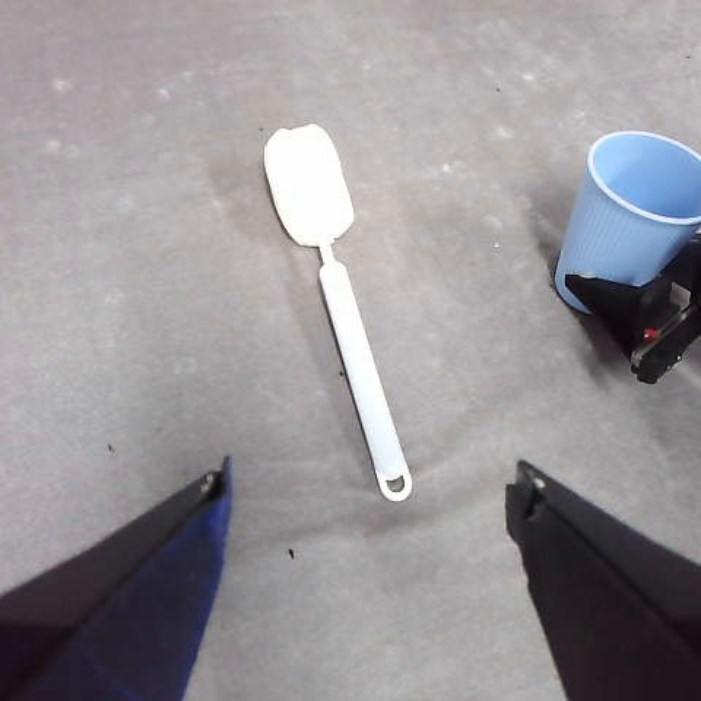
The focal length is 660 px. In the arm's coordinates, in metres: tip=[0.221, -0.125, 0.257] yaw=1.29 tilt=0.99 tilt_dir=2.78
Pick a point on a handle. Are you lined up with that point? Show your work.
Handle: pixel (373, 409)
Going straight down, the gripper lands at: (317, 695)
Gap right in the image ≈ 0.026 m
Gap up in the image ≈ 0.153 m
Image right, in the arm's axes = (cos(yaw), sin(yaw)) = (cos(1.29), sin(1.29)) = (0.277, 0.961)
Image up, in the arm's axes = (-sin(yaw), cos(yaw)) = (-0.961, 0.277)
Move = gap right * image right + gap up * image up = 0.026 * (0.277, 0.961) + 0.153 * (-0.961, 0.277) = (-0.140, 0.067) m
Target = tip + move = (0.221, -0.125) + (-0.140, 0.067) = (0.081, -0.058) m
Distance to move = sqrt((-0.140)^2 + 0.067^2) = 0.155 m
Lined up (within 0.02 m)? 0.155 >= 0.02, so no
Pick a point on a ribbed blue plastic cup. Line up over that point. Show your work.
Ribbed blue plastic cup: pixel (649, 190)
Going straight down, the gripper lands at: (317, 695)
Gap right in the image ≈ 0.205 m
Gap up in the image ≈ 0.293 m
Image right, in the arm's axes = (cos(yaw), sin(yaw)) = (cos(1.29), sin(1.29)) = (0.277, 0.961)
Image up, in the arm's axes = (-sin(yaw), cos(yaw)) = (-0.961, 0.277)
Move = gap right * image right + gap up * image up = 0.205 * (0.277, 0.961) + 0.293 * (-0.961, 0.277) = (-0.225, 0.278) m
Target = tip + move = (0.221, -0.125) + (-0.225, 0.278) = (-0.004, 0.153) m
Distance to move = sqrt((-0.225)^2 + 0.278^2) = 0.358 m
Already lined up (within 0.02 m)? 0.358 >= 0.02, so no
